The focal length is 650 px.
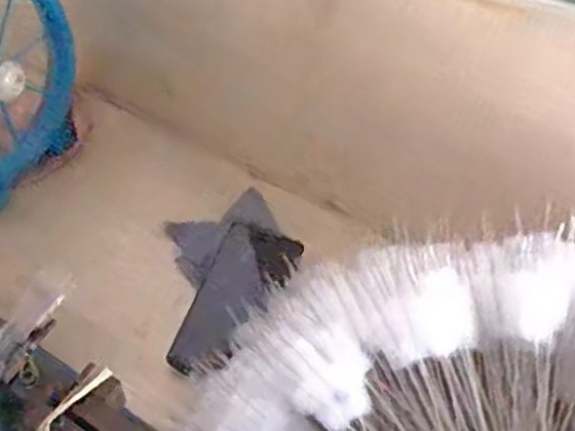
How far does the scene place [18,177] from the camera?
699mm

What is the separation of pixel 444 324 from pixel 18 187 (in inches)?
19.44

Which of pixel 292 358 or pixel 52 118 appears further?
pixel 52 118

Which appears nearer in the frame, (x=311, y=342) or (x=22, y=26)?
(x=311, y=342)

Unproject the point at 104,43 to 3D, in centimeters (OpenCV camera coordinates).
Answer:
(-22.0, -20.6, 75.1)

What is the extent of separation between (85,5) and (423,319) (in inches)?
20.75

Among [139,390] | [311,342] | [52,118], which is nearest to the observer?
[311,342]

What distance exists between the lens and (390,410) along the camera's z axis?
1.473 feet

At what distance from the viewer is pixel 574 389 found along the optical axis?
0.46m

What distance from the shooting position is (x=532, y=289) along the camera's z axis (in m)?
0.44

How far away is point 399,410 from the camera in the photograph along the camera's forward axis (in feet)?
1.48

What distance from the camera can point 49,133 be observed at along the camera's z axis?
0.72 metres

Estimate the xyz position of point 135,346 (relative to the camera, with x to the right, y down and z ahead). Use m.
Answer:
(-0.152, 0.129, 0.626)

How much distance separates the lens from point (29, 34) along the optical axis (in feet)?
2.15

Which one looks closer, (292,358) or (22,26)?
(292,358)

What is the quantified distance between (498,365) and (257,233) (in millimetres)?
254

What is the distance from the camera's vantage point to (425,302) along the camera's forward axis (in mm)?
440

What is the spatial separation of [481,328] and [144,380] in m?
0.32

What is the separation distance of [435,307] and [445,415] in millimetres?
76

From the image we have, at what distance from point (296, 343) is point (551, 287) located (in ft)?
0.54

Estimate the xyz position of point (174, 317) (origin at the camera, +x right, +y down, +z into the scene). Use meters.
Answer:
(-0.114, 0.101, 0.634)

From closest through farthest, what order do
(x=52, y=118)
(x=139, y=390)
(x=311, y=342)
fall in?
(x=311, y=342), (x=139, y=390), (x=52, y=118)

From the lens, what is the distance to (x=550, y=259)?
0.45 m
